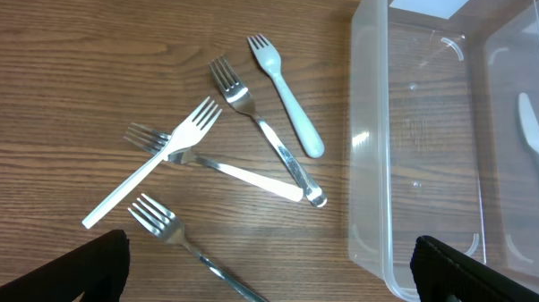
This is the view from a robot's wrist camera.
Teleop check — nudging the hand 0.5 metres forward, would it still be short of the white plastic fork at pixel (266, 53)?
no

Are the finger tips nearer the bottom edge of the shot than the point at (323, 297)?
no

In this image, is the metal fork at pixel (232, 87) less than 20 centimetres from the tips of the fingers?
no

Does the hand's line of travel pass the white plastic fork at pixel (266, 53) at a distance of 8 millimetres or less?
no

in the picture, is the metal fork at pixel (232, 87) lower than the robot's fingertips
no

